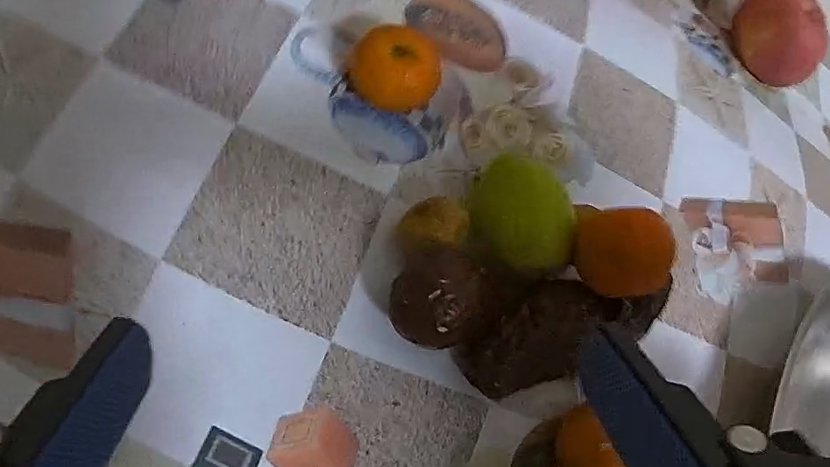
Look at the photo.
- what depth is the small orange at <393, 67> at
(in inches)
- 8.2 in
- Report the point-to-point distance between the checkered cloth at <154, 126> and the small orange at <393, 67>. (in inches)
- 3.8 in
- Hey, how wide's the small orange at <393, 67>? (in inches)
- 1.5 in
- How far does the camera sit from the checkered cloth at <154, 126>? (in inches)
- 8.0 in
